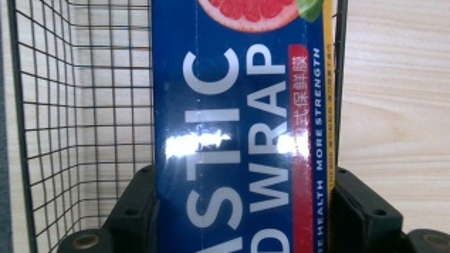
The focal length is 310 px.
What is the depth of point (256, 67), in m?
0.079
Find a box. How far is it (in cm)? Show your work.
Pixel: (244, 54)
Edge pixels: (157, 167), (334, 164)
Apparent size = sqrt((334 - 157)^2 + (167 - 164)^2) = 177 px
True size ≈ 4.7 cm
Depth = focal length * true size / apparent size = 310 * 4.7 / 177 = 8.2 cm
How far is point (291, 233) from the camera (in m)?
0.080
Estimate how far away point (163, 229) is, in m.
0.082
